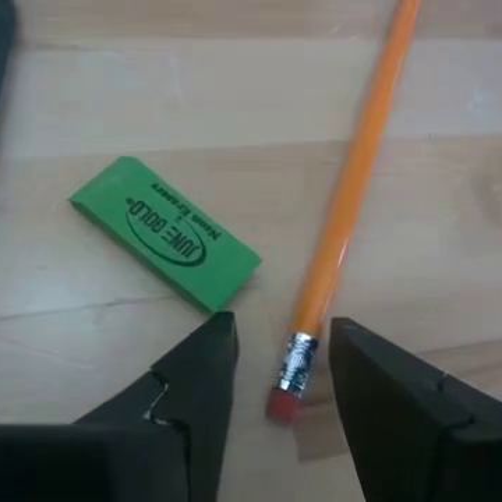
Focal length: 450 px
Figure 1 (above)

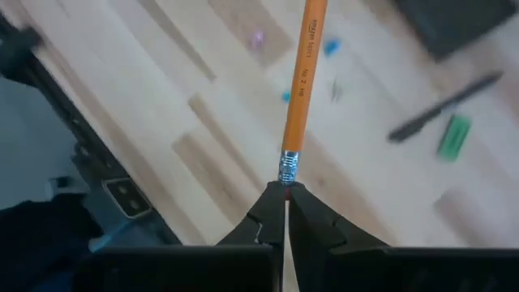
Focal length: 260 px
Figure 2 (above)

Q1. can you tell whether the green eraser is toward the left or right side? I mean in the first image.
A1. Left

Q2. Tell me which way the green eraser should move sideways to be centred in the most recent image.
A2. Left

